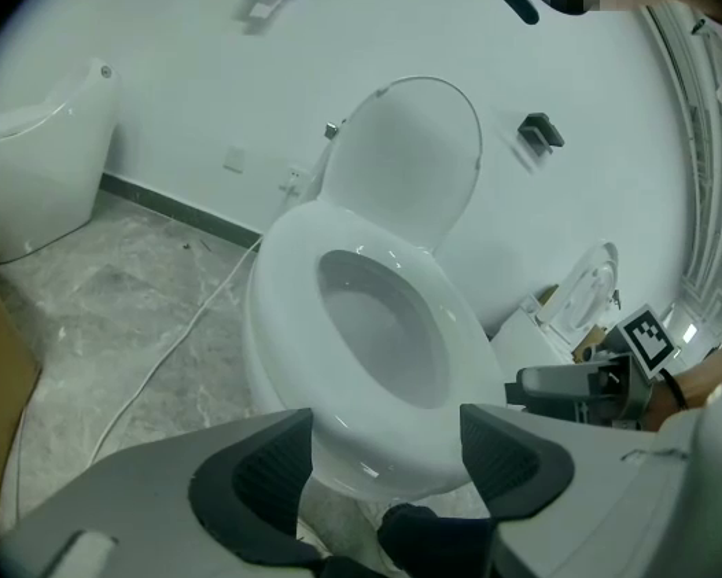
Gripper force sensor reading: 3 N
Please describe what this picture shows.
A gripper is held in front of a white toilet with its lid raised, in a white-walled room containing other toilets and a cable on the floor.

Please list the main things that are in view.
Toilets, a cable, wall sockets, gripper jaws, a square black-and-white marker

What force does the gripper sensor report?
The gripper force sensor reports 3 N.

Are the camera and the lid at [409, 155] more than 0.2 m apart? Reply YES or NO.
YES

the point at [212, 287] or the point at [376, 137] nearer to camera
the point at [376, 137]

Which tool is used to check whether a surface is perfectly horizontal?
A spirit level

Is it the point at [213, 249] or the point at [449, 201] that's farther from the camera?
the point at [213, 249]

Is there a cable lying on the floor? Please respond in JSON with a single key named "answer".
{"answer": "yes"}

